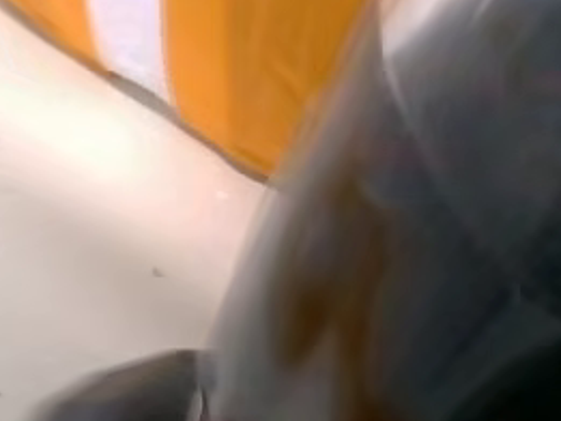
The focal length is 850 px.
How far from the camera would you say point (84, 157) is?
0.20 m

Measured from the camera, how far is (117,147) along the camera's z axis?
0.21 m

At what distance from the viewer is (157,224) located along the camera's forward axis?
193 millimetres

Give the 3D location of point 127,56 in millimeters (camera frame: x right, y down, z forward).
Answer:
(-34, -34, 202)

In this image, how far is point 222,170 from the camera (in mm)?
205

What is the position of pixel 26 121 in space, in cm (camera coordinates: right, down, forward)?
(-5.9, -2.0, 21.1)

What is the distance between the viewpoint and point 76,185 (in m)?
0.20

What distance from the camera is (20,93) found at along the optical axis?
217 mm

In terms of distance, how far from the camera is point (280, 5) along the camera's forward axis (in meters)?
0.16

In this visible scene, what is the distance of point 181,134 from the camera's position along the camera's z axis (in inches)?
8.32

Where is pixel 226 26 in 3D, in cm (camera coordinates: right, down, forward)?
(-1.0, -3.6, 17.6)

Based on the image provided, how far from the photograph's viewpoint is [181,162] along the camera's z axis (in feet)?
0.68
